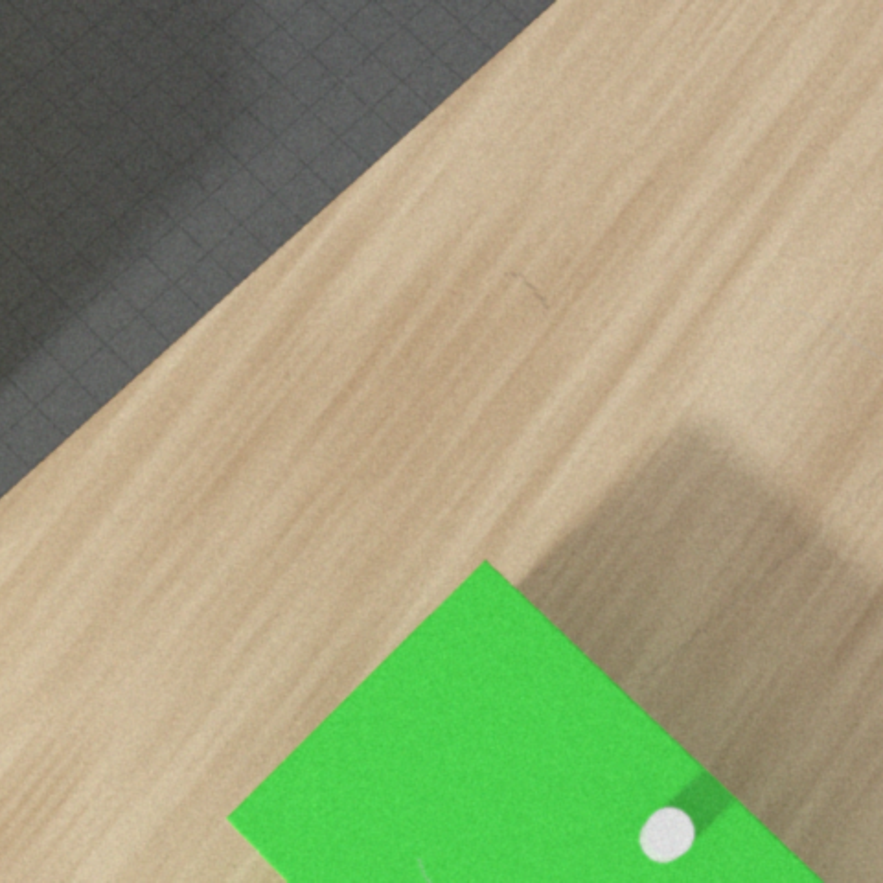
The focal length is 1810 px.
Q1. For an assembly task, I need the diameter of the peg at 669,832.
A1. About 7 millimetres

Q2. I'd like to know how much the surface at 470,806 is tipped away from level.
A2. About 0°

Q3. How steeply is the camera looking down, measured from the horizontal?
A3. About 73°

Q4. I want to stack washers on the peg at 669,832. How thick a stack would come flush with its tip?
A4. About 11 millimetres

